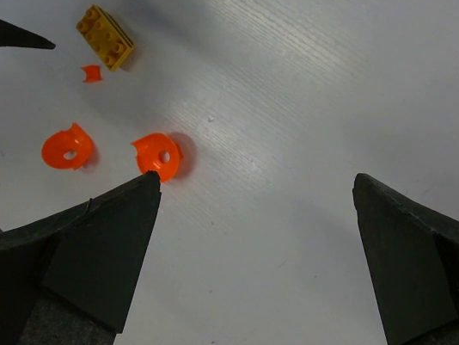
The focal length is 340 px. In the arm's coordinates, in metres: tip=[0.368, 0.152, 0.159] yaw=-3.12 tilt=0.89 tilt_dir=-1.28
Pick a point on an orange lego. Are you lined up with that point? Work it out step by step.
Orange lego: pixel (102, 33)
Spot straight below the gripper: (317, 155)
Error right in the picture ~ -0.210 m
Error up in the picture ~ 0.117 m
Picture right, in the arm's axes = (cos(yaw), sin(yaw)) = (cos(-3.12), sin(-3.12)) = (-1.000, -0.022)
Picture up, in the arm's axes = (-sin(yaw), cos(yaw)) = (0.022, -1.000)
Move = error right * picture right + error up * picture up = -0.210 * (-1.000, -0.022) + 0.117 * (0.022, -1.000) = (0.213, -0.112) m
New position = tip + move = (0.368, 0.152) + (0.213, -0.112) = (0.581, 0.040) m
Distance to move = sqrt(0.213**2 + (-0.112)**2) = 0.241 m
Lined up (within 0.02 m)? 0.241 >= 0.02, so no
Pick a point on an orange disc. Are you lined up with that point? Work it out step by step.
Orange disc: pixel (68, 149)
Spot straight below the gripper: (317, 155)
Error right in the picture ~ -0.270 m
Error up in the picture ~ 0.000 m
Picture right, in the arm's axes = (cos(yaw), sin(yaw)) = (cos(-3.12), sin(-3.12)) = (-1.000, -0.022)
Picture up, in the arm's axes = (-sin(yaw), cos(yaw)) = (0.022, -1.000)
Move = error right * picture right + error up * picture up = -0.270 * (-1.000, -0.022) + 0.000 * (0.022, -1.000) = (0.270, 0.006) m
New position = tip + move = (0.368, 0.152) + (0.270, 0.006) = (0.638, 0.158) m
Distance to move = sqrt(0.270**2 + 0.006**2) = 0.270 m
Lined up (within 0.02 m)? 0.270 >= 0.02, so no
